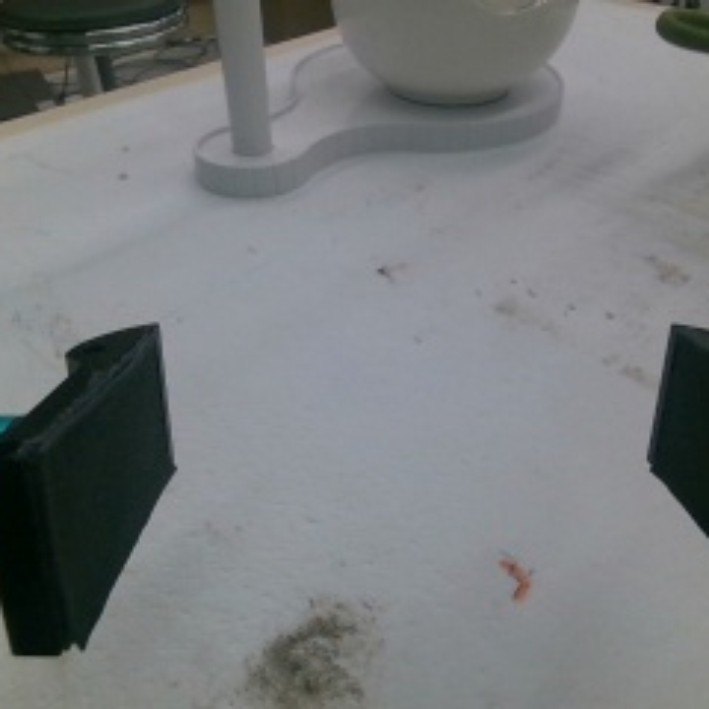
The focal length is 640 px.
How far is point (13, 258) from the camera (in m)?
0.270
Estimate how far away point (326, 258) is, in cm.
26.9
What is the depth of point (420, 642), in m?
0.149
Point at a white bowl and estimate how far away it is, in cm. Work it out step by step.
Pixel: (453, 51)
Endpoints: (350, 51), (553, 51)
Apparent size = 553 - 350 = 203 px
Physical size ≈ 11.0 cm
Distance from the camera = focal length × physical size / apparent size = 640 × 11.0 / 203 = 34.7 cm
